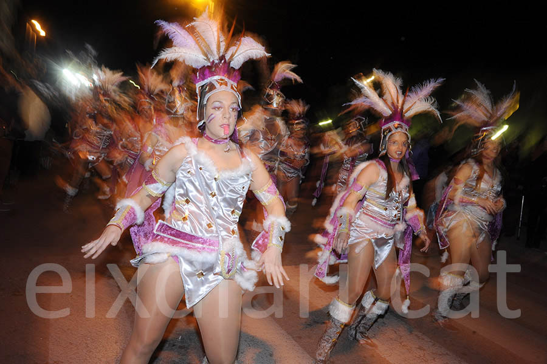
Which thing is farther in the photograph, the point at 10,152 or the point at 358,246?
the point at 10,152

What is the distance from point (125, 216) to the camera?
233cm

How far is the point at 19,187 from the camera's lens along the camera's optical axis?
10.3 metres

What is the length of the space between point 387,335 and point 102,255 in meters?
4.27

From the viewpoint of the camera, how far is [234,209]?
2.48 m

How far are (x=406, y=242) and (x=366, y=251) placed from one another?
2.24 ft

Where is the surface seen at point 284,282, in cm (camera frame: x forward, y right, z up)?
(547, 17, -150)

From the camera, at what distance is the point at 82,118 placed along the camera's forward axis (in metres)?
9.08

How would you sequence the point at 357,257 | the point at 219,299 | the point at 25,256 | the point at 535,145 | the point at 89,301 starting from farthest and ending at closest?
the point at 535,145 → the point at 25,256 → the point at 89,301 → the point at 357,257 → the point at 219,299

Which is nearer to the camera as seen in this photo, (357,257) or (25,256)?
(357,257)

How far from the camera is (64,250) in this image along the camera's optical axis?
19.0 ft

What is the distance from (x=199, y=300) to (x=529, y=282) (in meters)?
6.77

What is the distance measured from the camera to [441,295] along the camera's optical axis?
15.5 feet

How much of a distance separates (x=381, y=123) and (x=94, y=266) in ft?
14.3

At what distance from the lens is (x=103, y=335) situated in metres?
3.64

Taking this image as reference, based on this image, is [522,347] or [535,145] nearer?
[522,347]

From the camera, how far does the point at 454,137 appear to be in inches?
428

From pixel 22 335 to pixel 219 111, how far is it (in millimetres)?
2913

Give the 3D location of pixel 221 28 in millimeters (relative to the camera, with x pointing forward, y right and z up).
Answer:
(2691, -379, 1118)

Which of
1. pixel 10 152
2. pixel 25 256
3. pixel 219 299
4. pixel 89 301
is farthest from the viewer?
pixel 10 152

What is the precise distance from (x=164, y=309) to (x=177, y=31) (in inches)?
74.5

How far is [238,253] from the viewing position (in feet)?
7.91

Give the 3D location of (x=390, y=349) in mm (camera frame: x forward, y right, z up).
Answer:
(3975, 1261, -1808)
